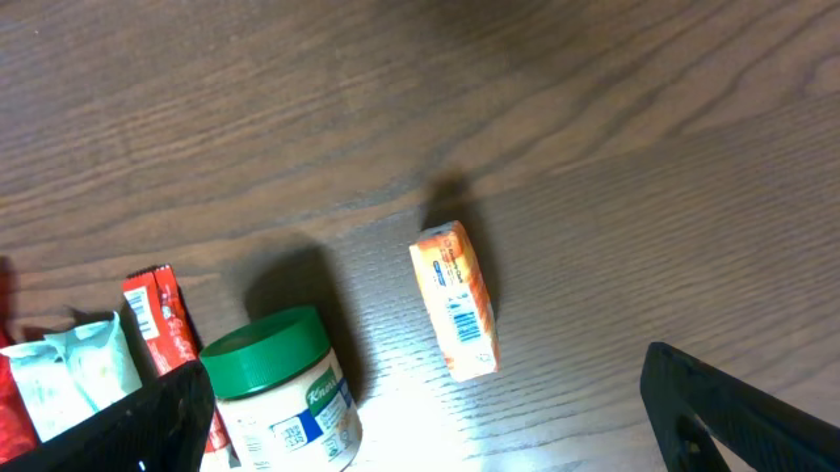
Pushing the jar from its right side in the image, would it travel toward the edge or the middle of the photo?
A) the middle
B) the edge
B
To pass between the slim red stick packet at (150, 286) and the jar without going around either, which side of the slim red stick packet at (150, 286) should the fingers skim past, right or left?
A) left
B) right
B
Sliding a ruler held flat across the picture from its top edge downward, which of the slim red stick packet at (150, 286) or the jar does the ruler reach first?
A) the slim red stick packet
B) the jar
A
